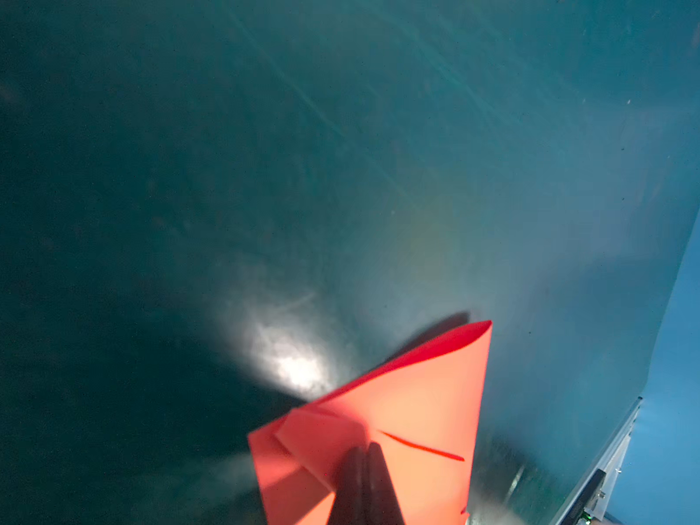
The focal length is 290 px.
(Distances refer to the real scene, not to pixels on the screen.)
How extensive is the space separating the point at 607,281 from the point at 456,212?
0.645 ft

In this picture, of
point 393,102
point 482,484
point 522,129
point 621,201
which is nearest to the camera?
point 393,102

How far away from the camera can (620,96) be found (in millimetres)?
147

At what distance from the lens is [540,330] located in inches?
6.22

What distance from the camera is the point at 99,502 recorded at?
5.8 centimetres

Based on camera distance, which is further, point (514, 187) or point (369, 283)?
point (514, 187)

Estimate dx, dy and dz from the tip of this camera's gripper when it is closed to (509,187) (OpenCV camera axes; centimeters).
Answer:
(5.7, -8.0, 1.6)

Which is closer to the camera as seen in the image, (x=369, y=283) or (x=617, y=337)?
(x=369, y=283)

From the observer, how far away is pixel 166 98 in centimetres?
5.0

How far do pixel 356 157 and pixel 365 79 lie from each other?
0.016 m

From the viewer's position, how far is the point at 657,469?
48.2 cm

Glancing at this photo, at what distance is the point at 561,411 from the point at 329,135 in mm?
270

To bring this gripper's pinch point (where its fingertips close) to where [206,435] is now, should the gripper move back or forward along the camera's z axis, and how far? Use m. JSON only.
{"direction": "back", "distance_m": 0.026}

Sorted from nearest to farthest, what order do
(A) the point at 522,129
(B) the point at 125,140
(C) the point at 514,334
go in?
(B) the point at 125,140
(A) the point at 522,129
(C) the point at 514,334

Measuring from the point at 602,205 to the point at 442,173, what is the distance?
14.5cm

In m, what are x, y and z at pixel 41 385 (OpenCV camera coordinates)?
(-0.049, 0.018, 0.049)

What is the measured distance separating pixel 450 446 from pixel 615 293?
21.9 centimetres

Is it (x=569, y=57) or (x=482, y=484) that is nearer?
(x=569, y=57)

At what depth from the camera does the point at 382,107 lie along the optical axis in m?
0.072

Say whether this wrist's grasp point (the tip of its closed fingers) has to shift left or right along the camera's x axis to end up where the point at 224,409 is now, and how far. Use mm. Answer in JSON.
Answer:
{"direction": "left", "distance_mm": 32}

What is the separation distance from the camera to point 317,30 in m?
0.060

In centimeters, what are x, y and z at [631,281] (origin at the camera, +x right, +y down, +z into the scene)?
(26.0, 1.6, 25.7)

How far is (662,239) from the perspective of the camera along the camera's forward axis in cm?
28.8

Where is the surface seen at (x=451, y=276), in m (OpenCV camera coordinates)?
(0.036, 0.005, 0.102)

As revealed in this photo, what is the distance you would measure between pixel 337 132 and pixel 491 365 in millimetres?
122

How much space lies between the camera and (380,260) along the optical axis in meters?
0.083

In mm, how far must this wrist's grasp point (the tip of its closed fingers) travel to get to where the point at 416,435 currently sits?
23
